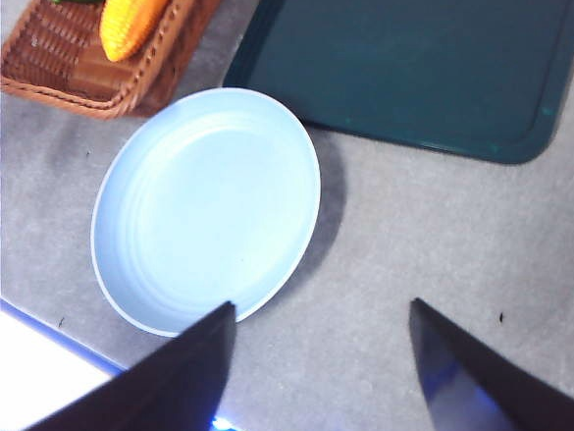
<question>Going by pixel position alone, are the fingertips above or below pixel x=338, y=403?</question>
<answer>above</answer>
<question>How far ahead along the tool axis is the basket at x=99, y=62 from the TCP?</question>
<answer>0.372 m</answer>
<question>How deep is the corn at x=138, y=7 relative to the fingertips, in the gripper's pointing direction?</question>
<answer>0.338 m</answer>
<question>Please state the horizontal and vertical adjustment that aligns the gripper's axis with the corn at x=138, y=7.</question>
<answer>left 0.166 m; up 0.096 m</answer>
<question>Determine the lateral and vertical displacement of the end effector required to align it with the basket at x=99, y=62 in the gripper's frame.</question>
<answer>left 0.226 m; up 0.046 m</answer>
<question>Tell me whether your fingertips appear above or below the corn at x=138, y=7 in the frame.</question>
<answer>below</answer>
